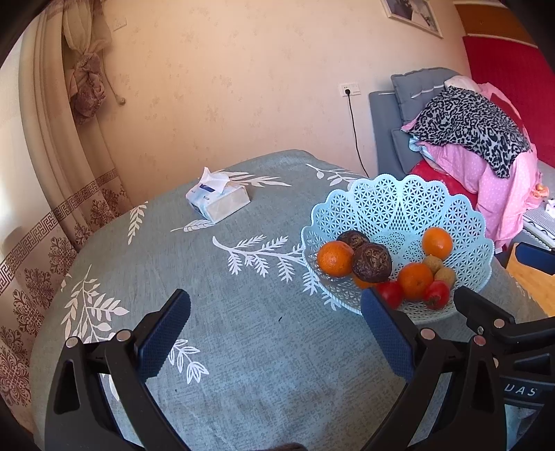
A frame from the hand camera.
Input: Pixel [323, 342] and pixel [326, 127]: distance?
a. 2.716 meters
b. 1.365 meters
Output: b. 1.365 meters
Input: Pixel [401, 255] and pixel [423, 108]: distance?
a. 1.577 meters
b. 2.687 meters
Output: a. 1.577 meters
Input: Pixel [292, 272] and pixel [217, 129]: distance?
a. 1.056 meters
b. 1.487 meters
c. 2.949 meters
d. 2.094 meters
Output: a. 1.056 meters
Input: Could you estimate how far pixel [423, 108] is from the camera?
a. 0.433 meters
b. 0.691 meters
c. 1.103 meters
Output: c. 1.103 meters
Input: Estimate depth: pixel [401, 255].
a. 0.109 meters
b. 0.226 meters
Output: b. 0.226 meters
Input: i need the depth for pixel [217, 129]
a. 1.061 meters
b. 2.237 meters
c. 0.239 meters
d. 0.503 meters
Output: a. 1.061 meters
